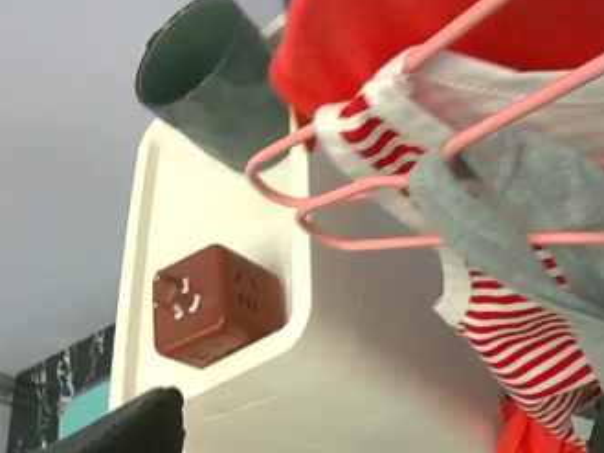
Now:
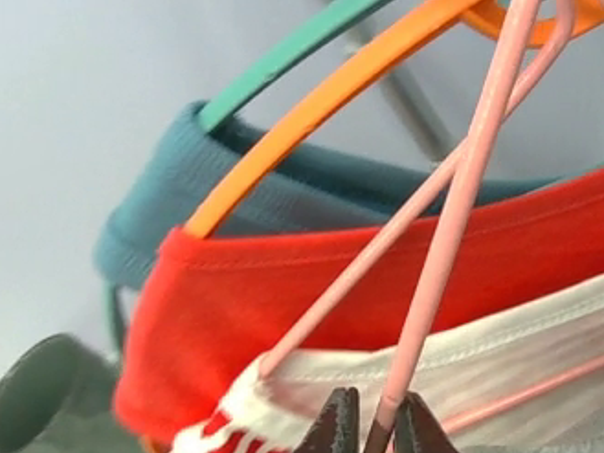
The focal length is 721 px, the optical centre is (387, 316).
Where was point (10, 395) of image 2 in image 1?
[164, 47]
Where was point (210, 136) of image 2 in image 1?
out of view
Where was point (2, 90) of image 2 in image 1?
out of view
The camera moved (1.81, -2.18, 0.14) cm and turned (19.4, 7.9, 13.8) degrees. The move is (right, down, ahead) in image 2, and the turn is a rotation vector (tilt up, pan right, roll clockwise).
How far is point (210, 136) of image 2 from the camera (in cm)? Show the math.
In image 1: out of view, so can't triangulate
Estimated depth ≈ 20.0 cm
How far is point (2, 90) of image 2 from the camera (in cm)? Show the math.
In image 1: out of view, so can't triangulate
Estimated depth ≈ 47.4 cm
